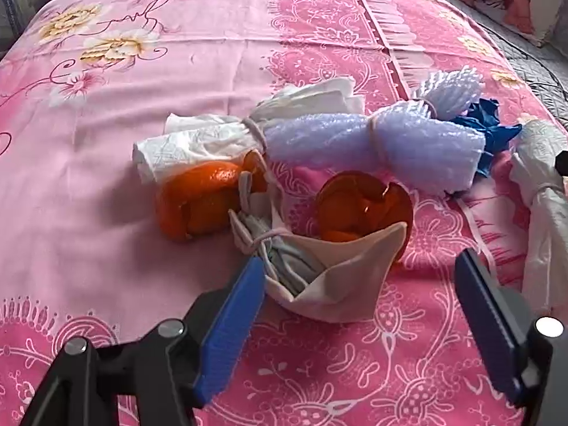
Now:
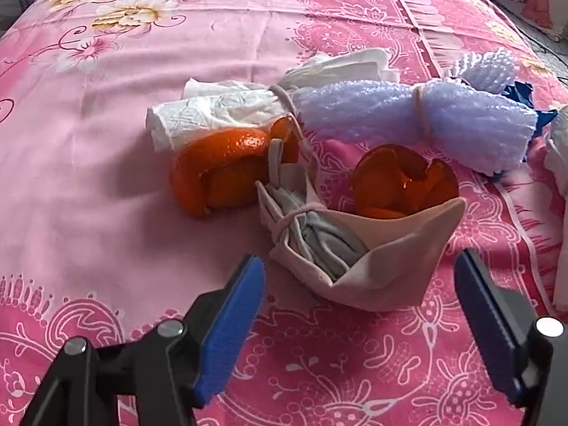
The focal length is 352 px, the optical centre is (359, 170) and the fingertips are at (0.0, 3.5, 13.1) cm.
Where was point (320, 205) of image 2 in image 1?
[284, 230]
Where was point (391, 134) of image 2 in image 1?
[350, 161]
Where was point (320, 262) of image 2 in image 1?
[284, 280]
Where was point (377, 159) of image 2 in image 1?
[337, 185]
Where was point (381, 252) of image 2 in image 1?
[334, 272]
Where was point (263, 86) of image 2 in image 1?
[236, 119]
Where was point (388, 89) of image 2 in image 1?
[343, 121]
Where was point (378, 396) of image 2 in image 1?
[340, 397]
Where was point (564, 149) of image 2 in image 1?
[529, 162]
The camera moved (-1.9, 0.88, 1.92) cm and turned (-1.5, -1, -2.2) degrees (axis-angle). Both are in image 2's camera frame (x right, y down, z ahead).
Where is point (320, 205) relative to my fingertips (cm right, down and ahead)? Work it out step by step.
In image 1: (284, 230)
Lens distortion: too large to triangulate
Depth by eye ~ 15.9 cm
Right of the camera = (x - centre x) * depth / focal length = (320 - 359) * 15.9 / 352 = -1.8 cm
Down from the camera = (y - centre y) * depth / focal length = (205 - 170) * 15.9 / 352 = 1.6 cm
Offset = (right, down, depth) - fingertips = (-1.8, 1.6, 15.9) - (0.0, 3.5, 13.1) = (-1.8, -1.9, 2.8) cm
Between the fingers? no
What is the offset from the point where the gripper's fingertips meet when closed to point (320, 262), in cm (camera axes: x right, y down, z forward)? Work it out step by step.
In image 1: (284, 280)
Lens distortion: too large to triangulate
Depth by eye ~ 14.3 cm
Right of the camera ~ -1.6 cm
Down from the camera ~ 3.9 cm
Offset = (right, down, depth) - fingertips = (-1.6, 3.9, 14.3) - (0.0, 3.5, 13.1) = (-1.6, 0.4, 1.2) cm
Between the fingers? maybe
